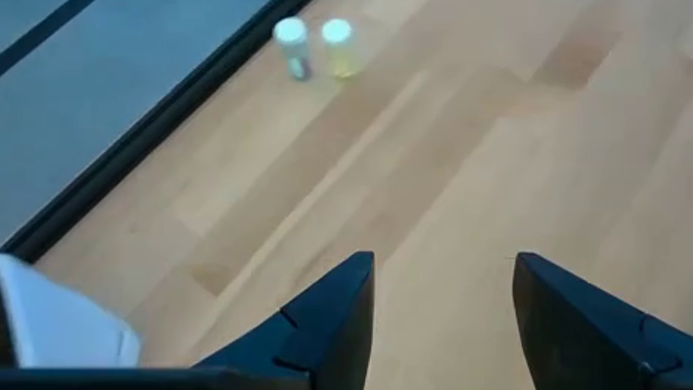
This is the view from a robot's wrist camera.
pixel <274, 329>/pixel <27, 134> farther from lens = pixel <27, 134>
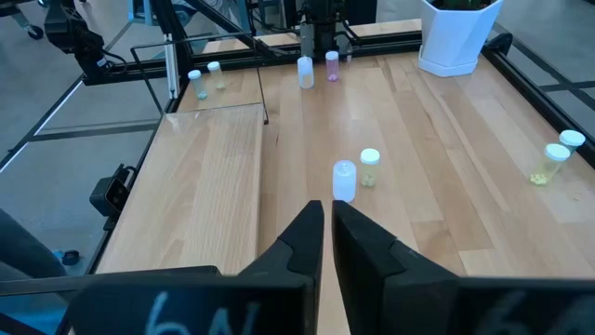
pixel <79, 79>/pixel <196, 234> farther from lens = pixel <79, 79>
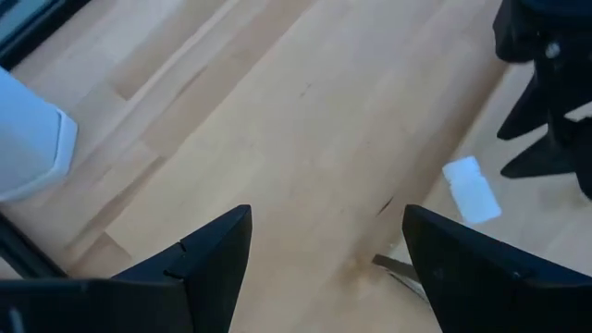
pixel <279, 105>/pixel <419, 270> farther from lens = pixel <279, 105>
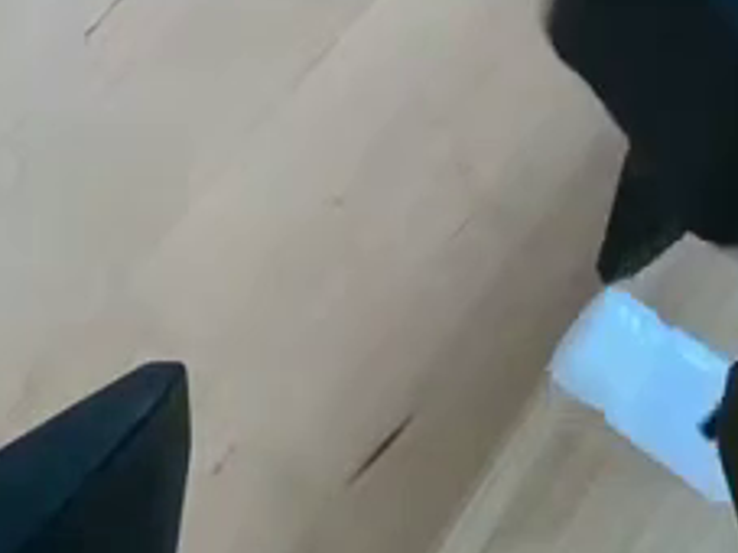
pixel <736, 222>/pixel <167, 245> farther from lens = pixel <167, 245>
